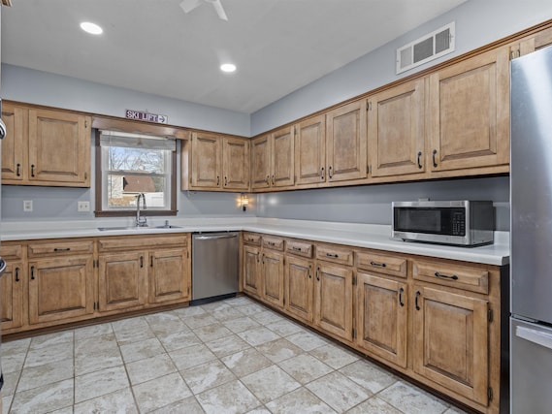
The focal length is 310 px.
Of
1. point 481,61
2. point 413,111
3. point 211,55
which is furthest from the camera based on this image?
point 211,55

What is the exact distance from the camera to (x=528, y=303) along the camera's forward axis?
1.44m

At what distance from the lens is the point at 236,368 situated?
2.27 meters

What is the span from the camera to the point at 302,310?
3.03 meters

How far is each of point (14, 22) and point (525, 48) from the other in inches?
141

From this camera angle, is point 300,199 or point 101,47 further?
point 300,199

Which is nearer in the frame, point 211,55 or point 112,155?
point 211,55

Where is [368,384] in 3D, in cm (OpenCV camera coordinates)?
(62, 121, 212)

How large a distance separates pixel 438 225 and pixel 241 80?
8.43 ft

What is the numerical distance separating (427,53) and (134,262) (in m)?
3.35

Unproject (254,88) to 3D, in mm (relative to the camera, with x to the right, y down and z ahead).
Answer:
(-266, -1446, 3742)

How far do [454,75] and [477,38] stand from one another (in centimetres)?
27

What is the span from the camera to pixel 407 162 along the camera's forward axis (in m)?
2.48

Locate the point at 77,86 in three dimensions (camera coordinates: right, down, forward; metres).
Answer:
(-2.22, -1.34, 3.33)

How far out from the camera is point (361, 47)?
2797 millimetres

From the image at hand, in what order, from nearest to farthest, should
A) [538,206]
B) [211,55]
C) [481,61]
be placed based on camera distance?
[538,206] < [481,61] < [211,55]

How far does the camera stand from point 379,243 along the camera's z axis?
2.26 m

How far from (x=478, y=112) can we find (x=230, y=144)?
3.08 metres

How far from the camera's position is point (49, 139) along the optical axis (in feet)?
10.3

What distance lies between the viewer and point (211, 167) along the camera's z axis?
13.8 feet

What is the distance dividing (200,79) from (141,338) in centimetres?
276

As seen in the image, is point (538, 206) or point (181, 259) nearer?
point (538, 206)

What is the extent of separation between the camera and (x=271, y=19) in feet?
7.81
